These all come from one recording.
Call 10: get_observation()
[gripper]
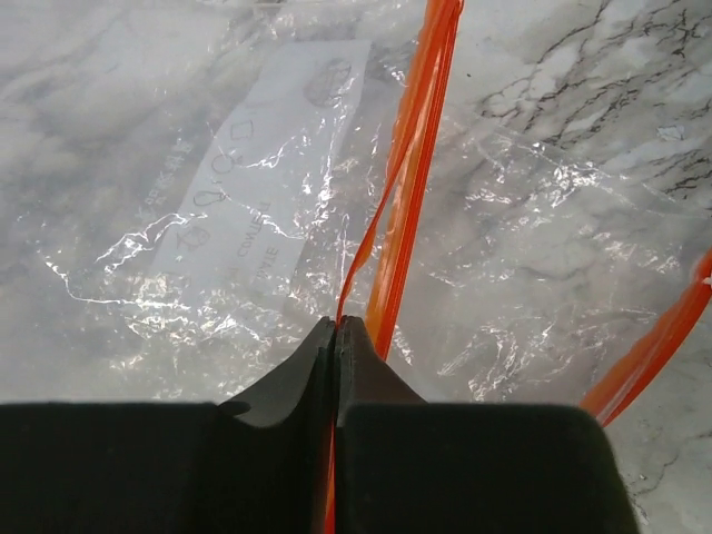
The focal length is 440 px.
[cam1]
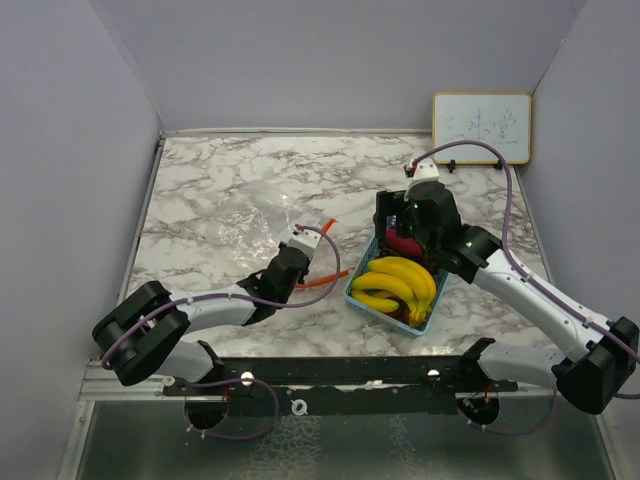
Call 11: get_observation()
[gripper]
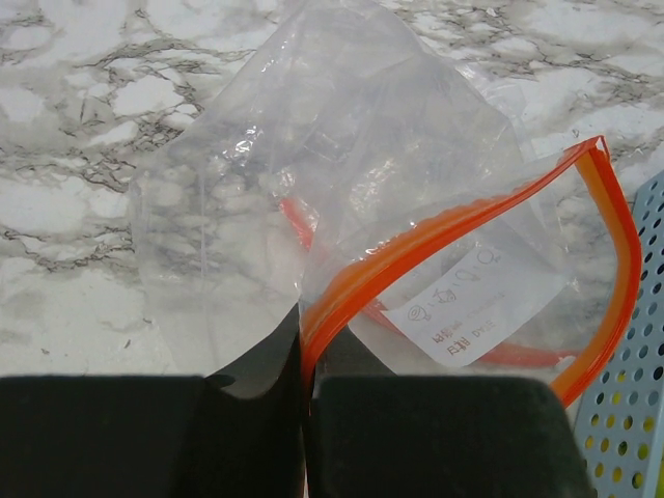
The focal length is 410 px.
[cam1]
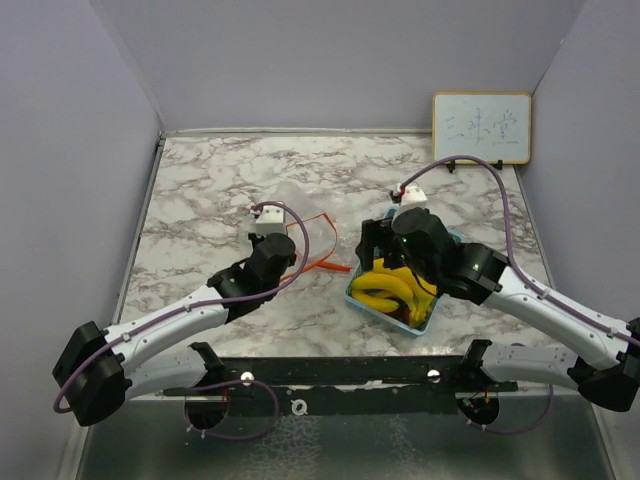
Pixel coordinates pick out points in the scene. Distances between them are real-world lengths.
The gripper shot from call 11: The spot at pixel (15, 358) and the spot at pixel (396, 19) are 42.4 centimetres apart.
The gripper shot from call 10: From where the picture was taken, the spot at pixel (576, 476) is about 3.0 centimetres away.
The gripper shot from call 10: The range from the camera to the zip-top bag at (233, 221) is 23.2 centimetres.
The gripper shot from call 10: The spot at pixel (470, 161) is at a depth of 21.3 centimetres.
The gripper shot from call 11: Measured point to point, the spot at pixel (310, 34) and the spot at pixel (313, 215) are 18.4 centimetres apart.
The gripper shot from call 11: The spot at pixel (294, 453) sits 6.3 centimetres from the camera.
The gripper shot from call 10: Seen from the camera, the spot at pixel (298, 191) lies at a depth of 22.9 centimetres.
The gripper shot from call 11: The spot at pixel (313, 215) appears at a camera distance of 32.4 centimetres.
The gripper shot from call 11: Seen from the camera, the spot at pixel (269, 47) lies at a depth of 37.2 centimetres.
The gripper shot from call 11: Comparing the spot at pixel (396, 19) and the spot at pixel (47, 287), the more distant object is the spot at pixel (396, 19).
